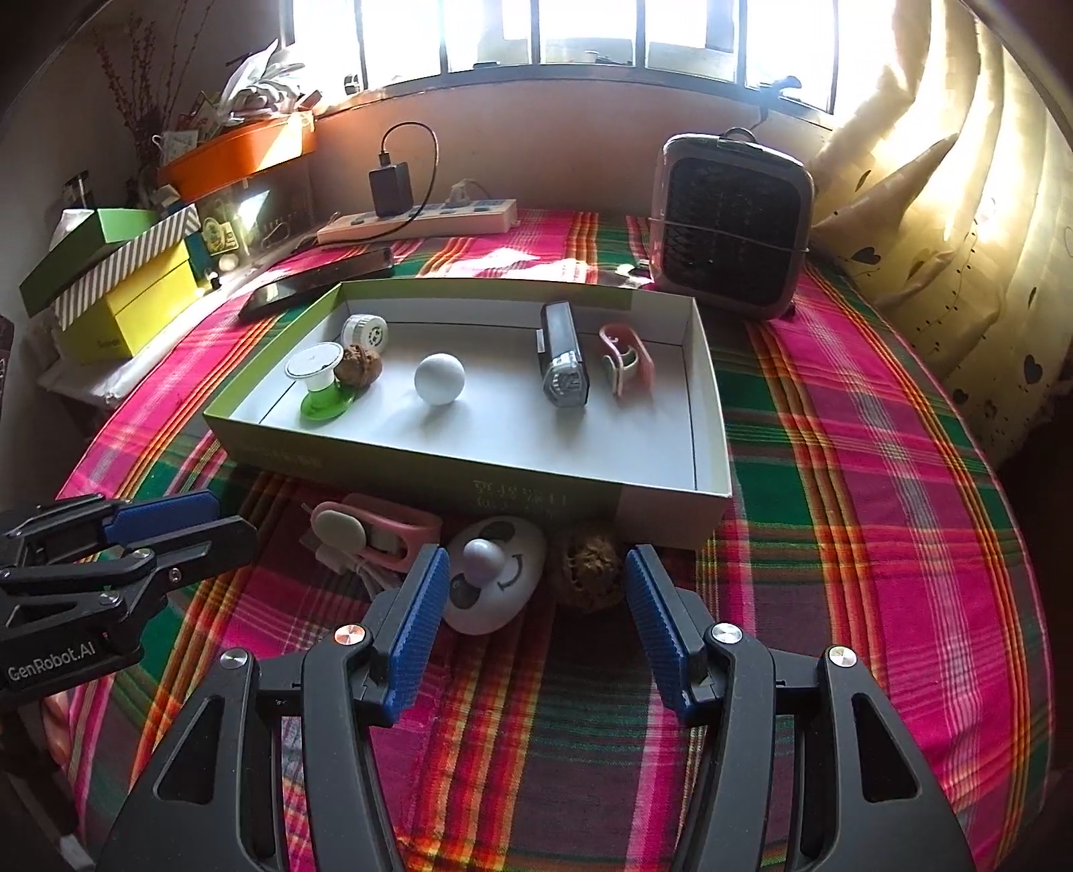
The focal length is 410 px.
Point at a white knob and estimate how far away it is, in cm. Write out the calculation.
Position in the image: (440, 379)
Edges: (439, 353), (439, 406)
Apparent size = 406 - 353 = 53 px
True size ≈ 2.7 cm
Depth = focal length * true size / apparent size = 410 * 2.7 / 53 = 20.9 cm
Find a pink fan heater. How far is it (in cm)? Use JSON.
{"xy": [735, 225], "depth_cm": 22.7}
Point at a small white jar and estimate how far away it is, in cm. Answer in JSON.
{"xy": [366, 331], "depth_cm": 22.8}
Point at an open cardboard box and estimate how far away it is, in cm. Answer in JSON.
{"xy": [705, 430], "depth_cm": 16.9}
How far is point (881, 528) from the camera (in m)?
0.148
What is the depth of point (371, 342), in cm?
23.5
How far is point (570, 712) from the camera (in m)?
0.113
